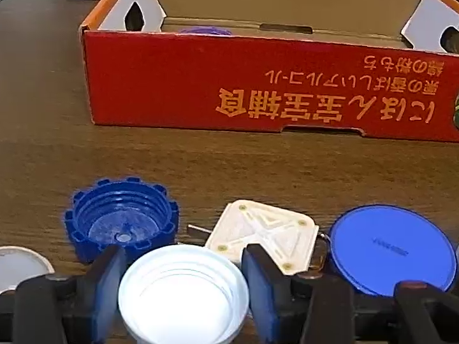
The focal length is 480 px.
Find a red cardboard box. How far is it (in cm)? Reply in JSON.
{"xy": [310, 90], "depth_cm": 30.5}
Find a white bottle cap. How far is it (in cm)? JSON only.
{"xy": [183, 303], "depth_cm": 13.0}
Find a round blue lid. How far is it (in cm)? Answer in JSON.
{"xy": [393, 249], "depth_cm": 20.7}
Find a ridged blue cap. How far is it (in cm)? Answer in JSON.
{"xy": [122, 220], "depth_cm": 23.6}
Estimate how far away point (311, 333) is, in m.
0.078
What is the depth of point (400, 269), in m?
0.196
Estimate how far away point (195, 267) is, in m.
0.139
